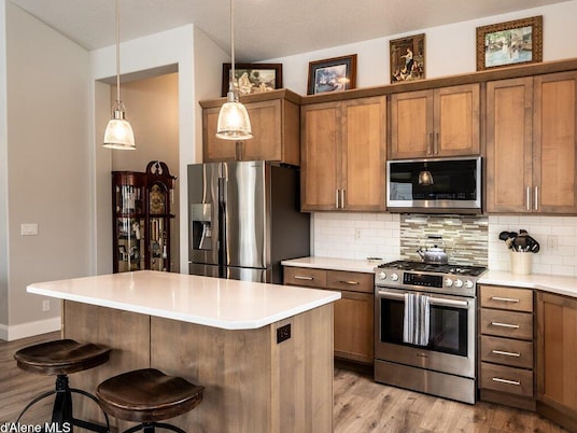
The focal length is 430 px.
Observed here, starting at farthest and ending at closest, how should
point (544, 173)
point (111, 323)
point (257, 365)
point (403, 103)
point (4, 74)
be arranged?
point (4, 74)
point (403, 103)
point (544, 173)
point (111, 323)
point (257, 365)

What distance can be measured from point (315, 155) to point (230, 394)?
8.52 feet

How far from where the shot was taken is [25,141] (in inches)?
188

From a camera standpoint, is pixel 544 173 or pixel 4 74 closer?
pixel 544 173

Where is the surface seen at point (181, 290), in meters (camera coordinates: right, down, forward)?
(-0.61, 0.42, 2.52)

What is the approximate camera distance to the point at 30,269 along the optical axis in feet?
15.8

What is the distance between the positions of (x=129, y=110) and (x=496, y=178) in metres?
4.62

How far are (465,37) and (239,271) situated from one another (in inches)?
114

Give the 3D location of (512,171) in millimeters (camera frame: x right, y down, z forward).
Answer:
(1702, -338, 3232)

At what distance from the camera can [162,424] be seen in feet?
6.93

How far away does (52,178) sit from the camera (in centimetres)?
503

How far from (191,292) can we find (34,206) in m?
3.34

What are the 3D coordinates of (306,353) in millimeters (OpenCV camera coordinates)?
(92, 706, 2226)

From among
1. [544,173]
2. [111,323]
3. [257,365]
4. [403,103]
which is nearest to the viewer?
[257,365]

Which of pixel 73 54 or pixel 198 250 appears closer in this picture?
pixel 198 250

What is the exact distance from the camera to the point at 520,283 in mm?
2949

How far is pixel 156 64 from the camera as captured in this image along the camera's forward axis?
4.73 m

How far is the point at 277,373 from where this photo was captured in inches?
78.1

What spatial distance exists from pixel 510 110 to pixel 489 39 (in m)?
0.77

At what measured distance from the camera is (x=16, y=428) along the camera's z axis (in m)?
2.78

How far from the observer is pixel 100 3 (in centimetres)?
434

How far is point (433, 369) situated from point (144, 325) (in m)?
2.12
